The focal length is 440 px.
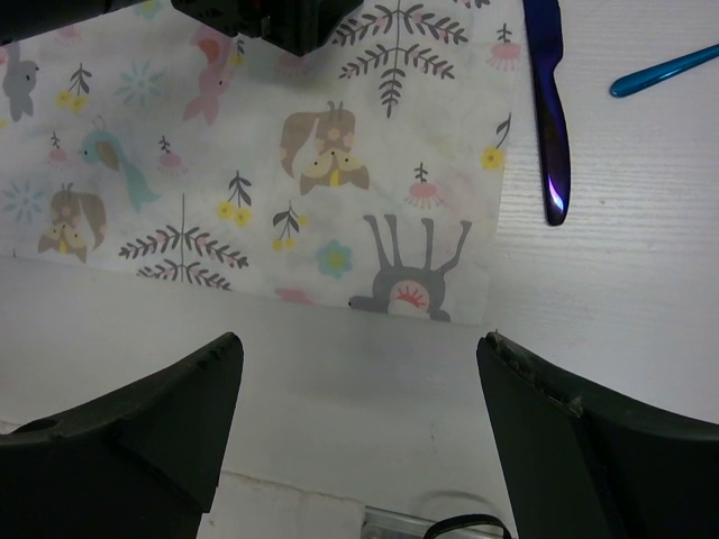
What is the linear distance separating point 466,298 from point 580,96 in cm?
14.1

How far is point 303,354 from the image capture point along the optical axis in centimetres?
32.3

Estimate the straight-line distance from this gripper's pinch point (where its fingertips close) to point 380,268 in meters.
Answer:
0.157

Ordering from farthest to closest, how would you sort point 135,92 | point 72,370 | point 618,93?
point 72,370
point 135,92
point 618,93

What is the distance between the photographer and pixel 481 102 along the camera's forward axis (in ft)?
0.908

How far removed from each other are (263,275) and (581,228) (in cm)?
21.6

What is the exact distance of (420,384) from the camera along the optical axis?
1.000ft

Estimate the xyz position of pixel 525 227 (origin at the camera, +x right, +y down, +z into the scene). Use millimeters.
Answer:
(101, -29, 279)

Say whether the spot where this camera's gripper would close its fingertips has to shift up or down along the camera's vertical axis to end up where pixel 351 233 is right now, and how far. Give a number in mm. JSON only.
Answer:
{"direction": "up", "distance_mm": 50}

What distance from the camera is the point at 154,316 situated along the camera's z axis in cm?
34.8

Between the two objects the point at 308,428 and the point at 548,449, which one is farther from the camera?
the point at 308,428

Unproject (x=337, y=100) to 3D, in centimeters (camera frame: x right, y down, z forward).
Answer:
(-1.8, -11.6, 29.6)

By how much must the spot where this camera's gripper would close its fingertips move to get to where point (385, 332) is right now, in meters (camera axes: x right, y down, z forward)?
(0.016, 0.019, 0.158)

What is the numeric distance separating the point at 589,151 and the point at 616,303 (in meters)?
0.095

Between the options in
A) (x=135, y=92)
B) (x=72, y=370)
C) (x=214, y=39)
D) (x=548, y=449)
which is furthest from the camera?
(x=72, y=370)

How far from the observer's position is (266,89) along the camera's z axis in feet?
1.005

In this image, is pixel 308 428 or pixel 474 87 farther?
pixel 308 428

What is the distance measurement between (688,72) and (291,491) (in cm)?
38.0

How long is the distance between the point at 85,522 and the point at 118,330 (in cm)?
33.3

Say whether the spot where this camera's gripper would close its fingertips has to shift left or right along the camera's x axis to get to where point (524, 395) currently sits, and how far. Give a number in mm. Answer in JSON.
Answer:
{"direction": "right", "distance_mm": 40}

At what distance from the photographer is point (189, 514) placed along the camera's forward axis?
0.103 meters

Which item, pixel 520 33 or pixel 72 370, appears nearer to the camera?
pixel 520 33

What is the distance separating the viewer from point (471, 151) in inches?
11.06

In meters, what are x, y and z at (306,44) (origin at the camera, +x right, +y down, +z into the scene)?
(-0.031, -0.118, 0.228)

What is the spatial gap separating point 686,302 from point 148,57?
15.74 inches

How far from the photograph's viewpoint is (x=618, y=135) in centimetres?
26.2

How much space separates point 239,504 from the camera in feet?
1.129
